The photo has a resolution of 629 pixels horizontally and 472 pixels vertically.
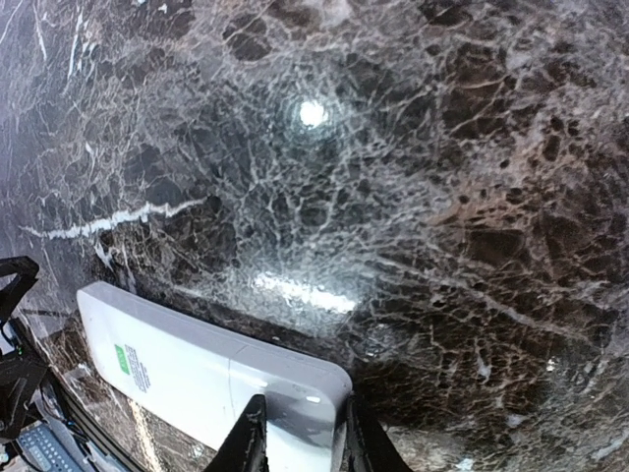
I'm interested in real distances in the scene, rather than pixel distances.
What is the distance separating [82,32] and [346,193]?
0.172 metres

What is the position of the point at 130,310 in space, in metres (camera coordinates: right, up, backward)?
(-0.071, -0.030, -0.122)

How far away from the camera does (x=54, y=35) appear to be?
0.150 metres

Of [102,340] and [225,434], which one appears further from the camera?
[102,340]

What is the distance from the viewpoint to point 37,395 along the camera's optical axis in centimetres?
43.7

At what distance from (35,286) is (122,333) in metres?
0.218

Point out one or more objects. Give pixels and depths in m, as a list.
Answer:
- table (442, 197): 0.073 m
- remote control (198, 365): 0.103 m

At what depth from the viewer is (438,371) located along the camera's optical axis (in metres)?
0.082

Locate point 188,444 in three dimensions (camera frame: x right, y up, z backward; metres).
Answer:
(-0.068, -0.120, -0.161)

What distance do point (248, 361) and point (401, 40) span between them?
9.8 centimetres

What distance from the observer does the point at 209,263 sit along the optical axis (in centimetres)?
11.4

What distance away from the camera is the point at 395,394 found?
3.55 inches

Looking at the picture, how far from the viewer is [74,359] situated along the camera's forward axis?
0.231m

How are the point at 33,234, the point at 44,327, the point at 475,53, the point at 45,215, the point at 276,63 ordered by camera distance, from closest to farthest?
the point at 475,53, the point at 276,63, the point at 45,215, the point at 33,234, the point at 44,327

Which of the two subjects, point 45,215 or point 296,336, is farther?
point 45,215

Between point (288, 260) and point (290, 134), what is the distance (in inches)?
1.40

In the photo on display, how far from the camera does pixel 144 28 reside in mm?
107

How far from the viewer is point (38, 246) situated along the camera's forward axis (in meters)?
0.216
